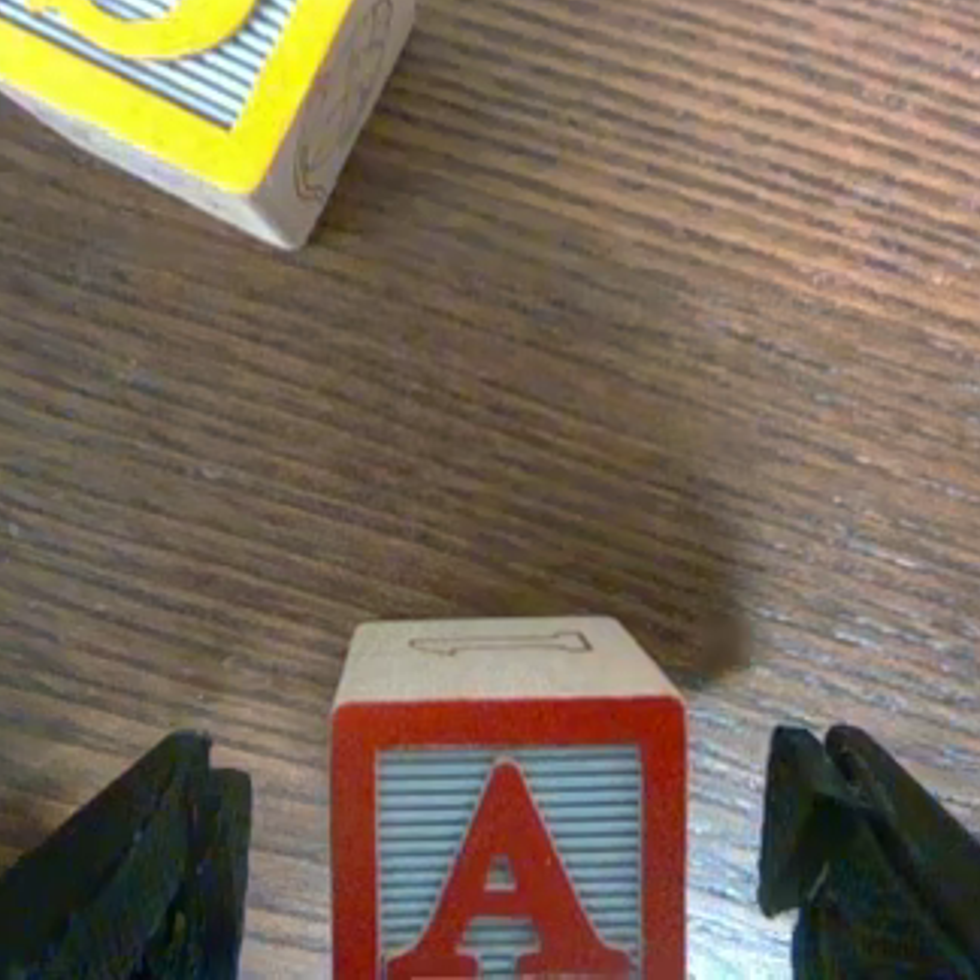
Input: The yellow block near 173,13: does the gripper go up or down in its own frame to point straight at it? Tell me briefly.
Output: Move up.
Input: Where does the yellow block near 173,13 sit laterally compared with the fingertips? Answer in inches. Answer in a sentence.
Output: To be in line with the yellow block near 173,13, the fingertips should slide 0.9 inches to the left.
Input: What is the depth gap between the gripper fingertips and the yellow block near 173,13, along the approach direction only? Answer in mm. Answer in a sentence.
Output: Projected onto the approach axis, the distance from the fingertips to the yellow block near 173,13 comes to 18 millimetres.
